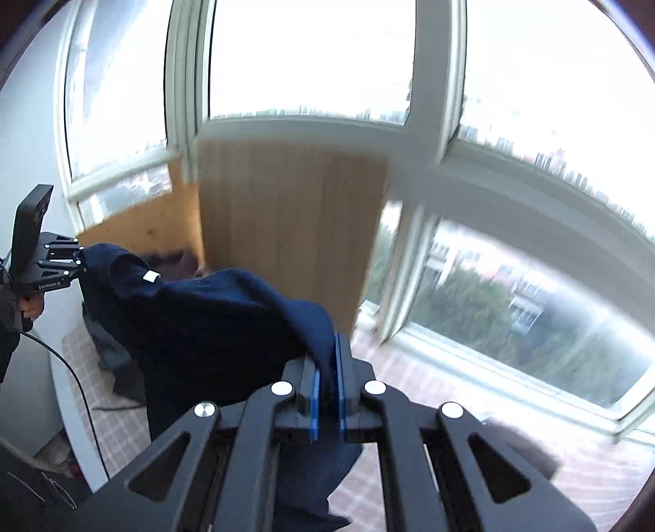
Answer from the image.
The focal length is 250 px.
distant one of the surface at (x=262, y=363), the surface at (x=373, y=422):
the surface at (x=262, y=363)
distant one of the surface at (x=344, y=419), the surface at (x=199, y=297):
the surface at (x=199, y=297)
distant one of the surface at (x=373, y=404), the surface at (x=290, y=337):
the surface at (x=290, y=337)
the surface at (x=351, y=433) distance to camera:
65 millimetres
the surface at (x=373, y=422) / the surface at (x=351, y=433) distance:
7 millimetres
